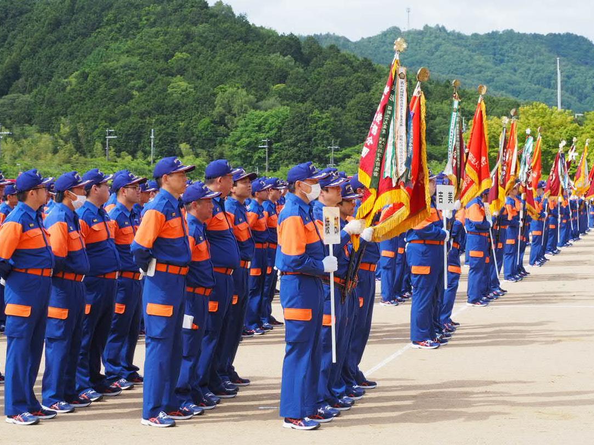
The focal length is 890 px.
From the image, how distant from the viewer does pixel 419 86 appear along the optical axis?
11.7m

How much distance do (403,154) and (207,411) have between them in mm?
3298

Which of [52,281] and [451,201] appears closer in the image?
[52,281]

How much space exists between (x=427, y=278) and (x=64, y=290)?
5.17m

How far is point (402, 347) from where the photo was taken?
12.1 m

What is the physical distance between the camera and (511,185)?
18.9 meters

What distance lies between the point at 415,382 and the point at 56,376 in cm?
380

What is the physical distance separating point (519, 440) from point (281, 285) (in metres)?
2.41

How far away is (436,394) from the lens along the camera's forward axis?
29.9ft

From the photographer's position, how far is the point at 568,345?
1210 centimetres

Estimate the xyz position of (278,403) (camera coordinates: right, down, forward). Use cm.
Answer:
(-18, 178, 879)

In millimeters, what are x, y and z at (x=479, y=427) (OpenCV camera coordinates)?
(1587, 1784, 7725)

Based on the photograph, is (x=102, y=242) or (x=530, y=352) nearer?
(x=102, y=242)

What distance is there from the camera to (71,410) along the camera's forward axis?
8.43 meters

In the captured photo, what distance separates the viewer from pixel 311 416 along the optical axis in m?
7.91

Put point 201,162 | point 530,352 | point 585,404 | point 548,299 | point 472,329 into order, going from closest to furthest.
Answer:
point 585,404, point 530,352, point 472,329, point 548,299, point 201,162

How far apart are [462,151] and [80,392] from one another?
766cm

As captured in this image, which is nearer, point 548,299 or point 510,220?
point 548,299

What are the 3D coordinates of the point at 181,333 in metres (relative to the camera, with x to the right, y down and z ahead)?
(-1.04, 1.00, 8.02)

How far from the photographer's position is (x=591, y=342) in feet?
40.4

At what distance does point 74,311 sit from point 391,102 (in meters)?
3.92

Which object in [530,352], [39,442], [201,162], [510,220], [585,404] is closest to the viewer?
[39,442]

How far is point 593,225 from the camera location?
5072cm
